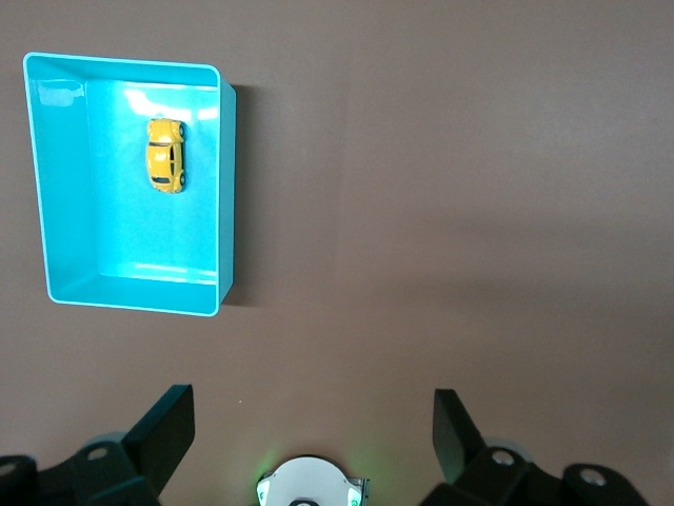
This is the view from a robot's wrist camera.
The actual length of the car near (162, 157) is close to 10 cm.
